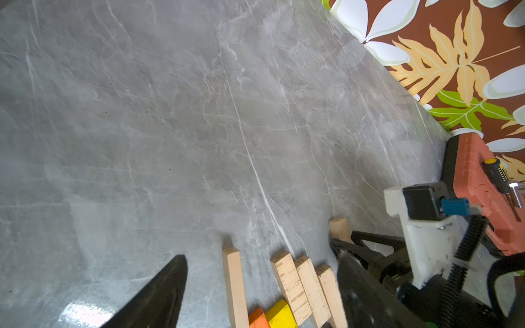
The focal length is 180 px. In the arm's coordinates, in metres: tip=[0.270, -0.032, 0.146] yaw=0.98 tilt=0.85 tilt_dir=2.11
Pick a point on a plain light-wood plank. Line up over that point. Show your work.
Plain light-wood plank: pixel (340, 228)
Spot straight below the gripper: (210, 239)
Gap right in the picture ≈ 0.196 m
Gap up in the picture ≈ 0.007 m
Picture right, in the arm's axes = (cos(yaw), sin(yaw)) = (cos(0.98), sin(0.98)) = (0.557, 0.830)
Picture up, in the arm's axes = (-sin(yaw), cos(yaw)) = (-0.830, 0.557)
Move = gap right * picture right + gap up * picture up = 0.196 * (0.557, 0.830) + 0.007 * (-0.830, 0.557) = (0.103, 0.167) m
Goal = tip + move = (0.270, -0.032) + (0.103, 0.167) = (0.373, 0.135) m
Distance to move = sqrt(0.103^2 + 0.167^2) = 0.196 m
Lined up already (within 0.02 m)? 0.196 >= 0.02, so no
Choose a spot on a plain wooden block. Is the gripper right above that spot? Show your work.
Plain wooden block: pixel (283, 265)
Spot straight below the gripper: (210, 239)
Gap right in the picture ≈ 0.089 m
Gap up in the picture ≈ -0.032 m
Picture right, in the arm's axes = (cos(yaw), sin(yaw)) = (cos(0.98), sin(0.98)) = (0.557, 0.830)
Picture up, in the arm's axes = (-sin(yaw), cos(yaw)) = (-0.830, 0.557)
Move = gap right * picture right + gap up * picture up = 0.089 * (0.557, 0.830) + (-0.032) * (-0.830, 0.557) = (0.076, 0.056) m
Goal = tip + move = (0.270, -0.032) + (0.076, 0.056) = (0.346, 0.024) m
Distance to move = sqrt(0.076^2 + 0.056^2) = 0.094 m
Lined up (within 0.02 m)? 0.094 >= 0.02, so no
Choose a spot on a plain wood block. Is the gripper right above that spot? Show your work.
Plain wood block: pixel (325, 272)
Spot straight below the gripper: (210, 239)
Gap right in the picture ≈ 0.155 m
Gap up in the picture ≈ -0.045 m
Picture right, in the arm's axes = (cos(yaw), sin(yaw)) = (cos(0.98), sin(0.98)) = (0.557, 0.830)
Picture up, in the arm's axes = (-sin(yaw), cos(yaw)) = (-0.830, 0.557)
Move = gap right * picture right + gap up * picture up = 0.155 * (0.557, 0.830) + (-0.045) * (-0.830, 0.557) = (0.124, 0.104) m
Goal = tip + move = (0.270, -0.032) + (0.124, 0.104) = (0.394, 0.072) m
Distance to move = sqrt(0.124^2 + 0.104^2) = 0.162 m
Lined up (within 0.02 m)? 0.162 >= 0.02, so no
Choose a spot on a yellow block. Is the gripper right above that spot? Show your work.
Yellow block: pixel (279, 316)
Spot straight below the gripper: (210, 239)
Gap right in the picture ≈ 0.083 m
Gap up in the picture ≈ -0.081 m
Picture right, in the arm's axes = (cos(yaw), sin(yaw)) = (cos(0.98), sin(0.98)) = (0.557, 0.830)
Picture up, in the arm's axes = (-sin(yaw), cos(yaw)) = (-0.830, 0.557)
Move = gap right * picture right + gap up * picture up = 0.083 * (0.557, 0.830) + (-0.081) * (-0.830, 0.557) = (0.113, 0.024) m
Goal = tip + move = (0.270, -0.032) + (0.113, 0.024) = (0.383, -0.008) m
Distance to move = sqrt(0.113^2 + 0.024^2) = 0.116 m
Lined up (within 0.02 m)? 0.116 >= 0.02, so no
